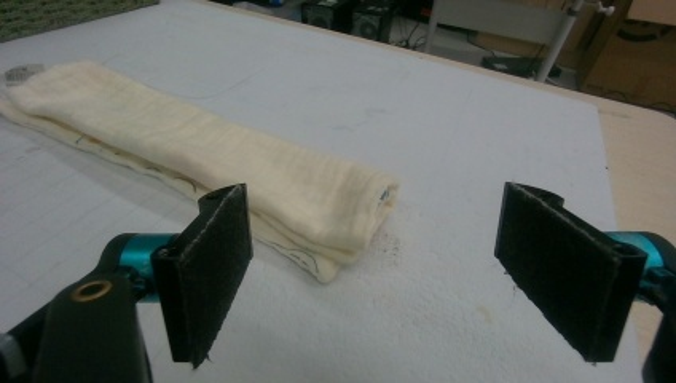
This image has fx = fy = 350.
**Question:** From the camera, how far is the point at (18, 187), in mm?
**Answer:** 215

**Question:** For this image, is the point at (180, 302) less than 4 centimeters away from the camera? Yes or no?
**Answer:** No

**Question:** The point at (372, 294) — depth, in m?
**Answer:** 0.180

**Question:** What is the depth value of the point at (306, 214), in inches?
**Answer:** 7.5

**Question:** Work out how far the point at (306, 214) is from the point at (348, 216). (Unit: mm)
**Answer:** 23

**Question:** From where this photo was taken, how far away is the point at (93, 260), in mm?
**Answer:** 181

